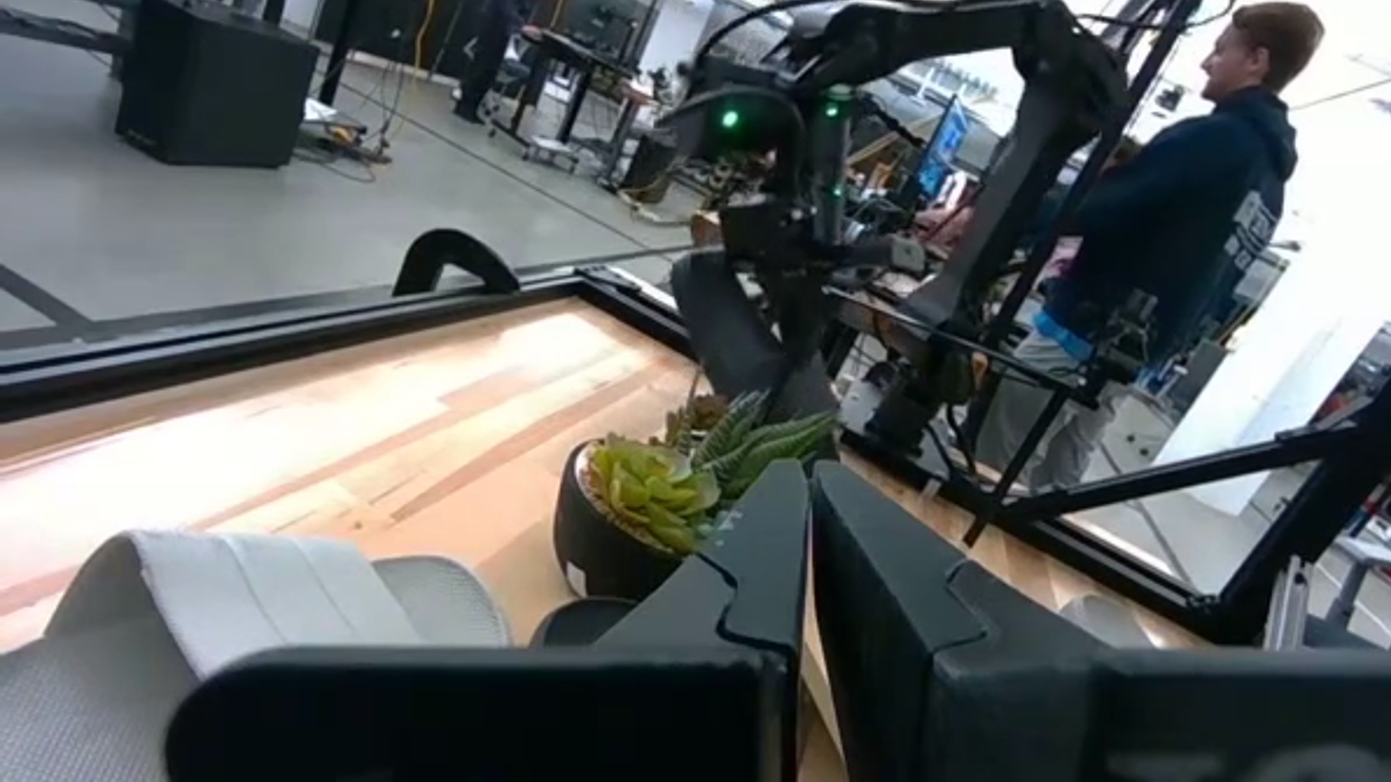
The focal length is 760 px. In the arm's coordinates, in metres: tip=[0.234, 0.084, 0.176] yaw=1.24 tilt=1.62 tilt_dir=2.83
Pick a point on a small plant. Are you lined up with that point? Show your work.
Small plant: at (666, 489)
Going straight down, the gripper lands: below the image
Offset right in the image: about -0.002 m
Offset up in the image: about 0.227 m
Image right, in the arm's axes = (cos(yaw), sin(yaw)) = (cos(1.24), sin(1.24)) = (0.325, 0.946)
Image up, in the arm's axes = (-sin(yaw), cos(yaw)) = (-0.946, 0.325)
Move = offset right * image right + offset up * image up = -0.002 * (0.325, 0.946) + 0.227 * (-0.946, 0.325) = (-0.215, 0.072) m
Target = tip + move = (0.234, 0.084) + (-0.215, 0.072) = (0.019, 0.156) m
Length of the move = sqrt((-0.215)^2 + 0.072^2) = 0.227 m
Lined up (within 0.02 m)? 0.227 >= 0.02, so no
